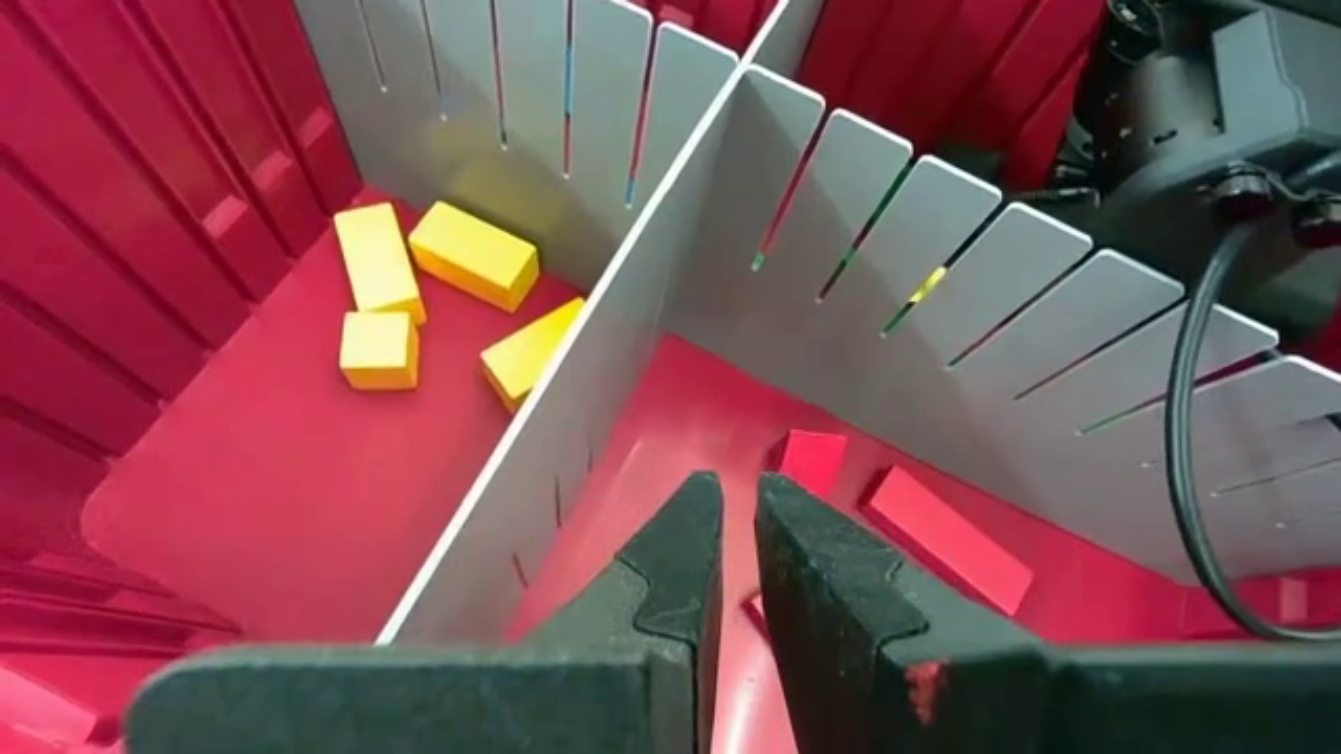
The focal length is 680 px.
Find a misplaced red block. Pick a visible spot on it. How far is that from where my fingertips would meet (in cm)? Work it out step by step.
Where the fingertips would meet: pixel (739, 501), depth ≈ 11.0 cm
Misplaced red block: pixel (910, 514), depth ≈ 35.6 cm
Ahead = object depth - fingertip depth = 35.6 - 11.0 = 24.6 cm
Right of the fingertips ≈ 11.3 cm
Down from the fingertips ≈ 5.0 cm
Total distance = sqrt(ahead^2 + right^2 + down^2) = sqrt(24.6^2 + 11.3^2 + 5.0^2) = 27.5 cm
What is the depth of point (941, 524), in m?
0.356
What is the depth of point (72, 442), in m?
0.266
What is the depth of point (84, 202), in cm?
23.2
